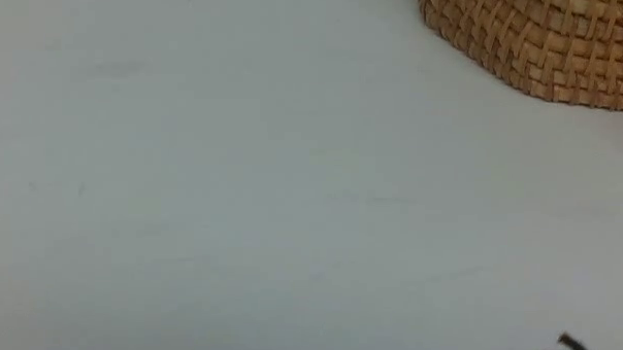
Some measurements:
front-most of point x=196, y=212, point x=433, y=62 ... point x=196, y=212
distance camera to point x=571, y=329 ... 26 centimetres
point x=299, y=293 observed depth ... 26 centimetres
point x=528, y=93 depth ... 33 centimetres
point x=528, y=93 ↔ point x=433, y=62 distance ... 4 centimetres
distance camera to point x=45, y=91 ... 30 centimetres
